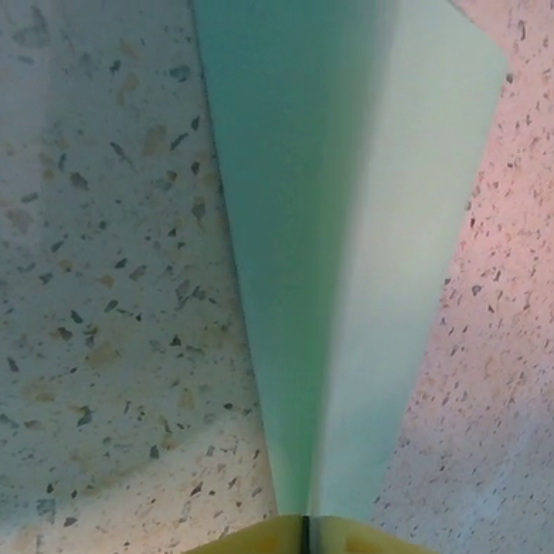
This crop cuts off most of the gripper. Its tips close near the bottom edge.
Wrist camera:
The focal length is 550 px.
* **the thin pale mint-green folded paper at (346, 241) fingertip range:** 6cm
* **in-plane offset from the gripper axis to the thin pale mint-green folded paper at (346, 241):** right: 1cm, up: 4cm
